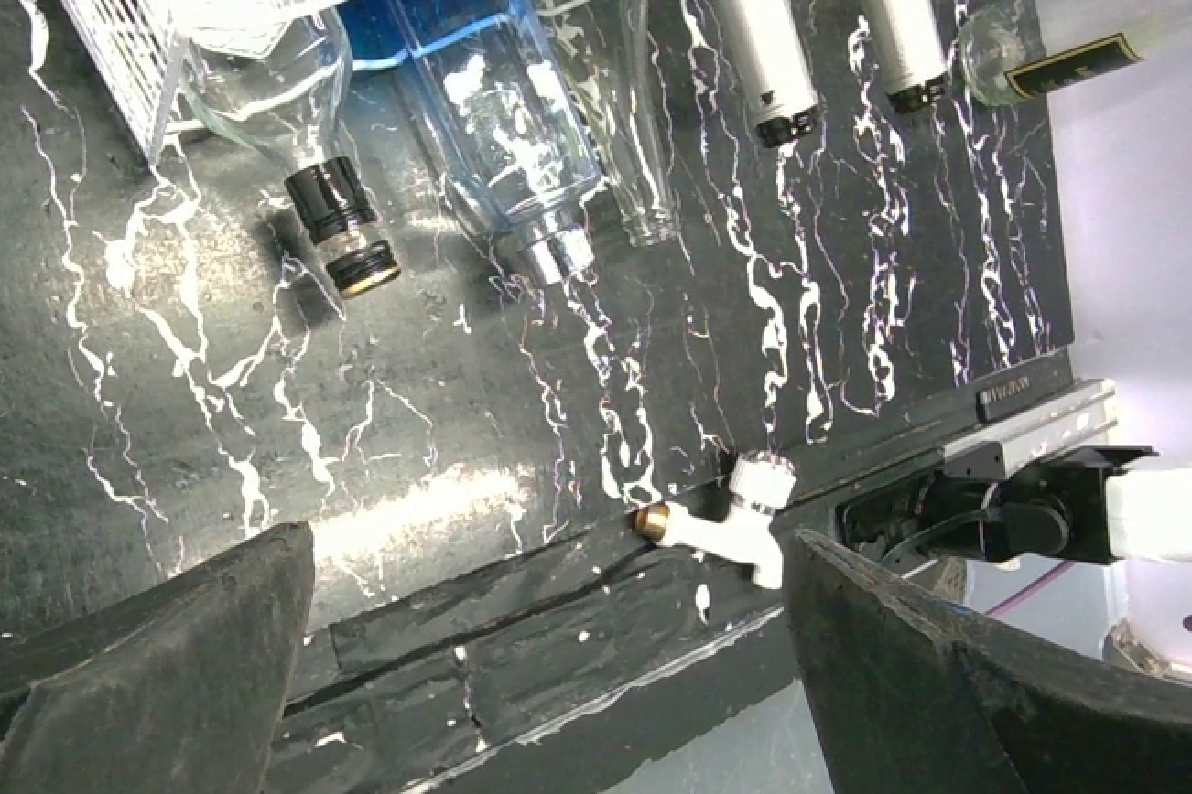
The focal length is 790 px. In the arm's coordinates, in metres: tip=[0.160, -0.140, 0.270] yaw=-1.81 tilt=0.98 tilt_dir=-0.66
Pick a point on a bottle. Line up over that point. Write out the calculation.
Bottle: pixel (266, 53)
Spot straight below the gripper: (266, 474)
Gap right in the picture ≈ -0.009 m
Gap up in the picture ≈ 0.174 m
Picture right, in the arm's axes = (cos(yaw), sin(yaw)) = (cos(-1.81), sin(-1.81)) = (-0.237, -0.972)
Picture up, in the arm's axes = (-sin(yaw), cos(yaw)) = (0.972, -0.237)
Move = gap right × picture right + gap up × picture up = -0.009 × (-0.237, -0.972) + 0.174 × (0.972, -0.237) = (0.171, -0.032) m
Target = tip + move = (0.160, -0.140) + (0.171, -0.032) = (0.331, -0.172) m
Length of the move = √(0.171² + (-0.032)²) = 0.174 m
Lined up before moving (within 0.02 m)? 0.174 ≥ 0.02, so no
